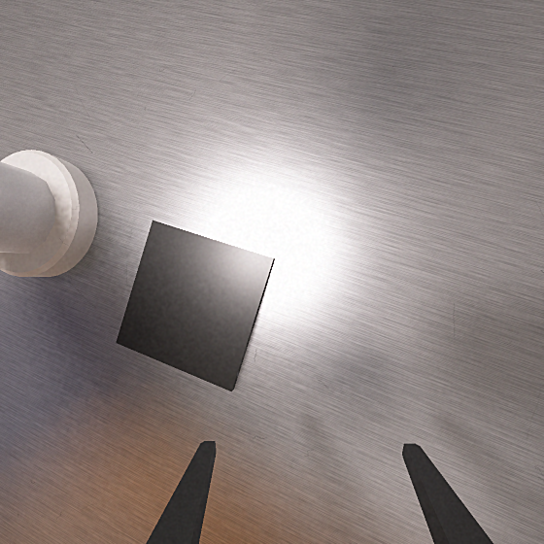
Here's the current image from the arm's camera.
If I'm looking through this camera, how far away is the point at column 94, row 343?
Maybe 23.1 centimeters.
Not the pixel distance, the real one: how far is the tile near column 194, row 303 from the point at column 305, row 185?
Close to 10.4 centimeters.
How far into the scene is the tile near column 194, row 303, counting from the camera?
I'd say 21.0 centimeters.
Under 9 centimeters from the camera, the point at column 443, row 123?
no
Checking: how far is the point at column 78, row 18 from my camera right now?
It's 24.2 centimeters away.
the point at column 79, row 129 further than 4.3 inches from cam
yes
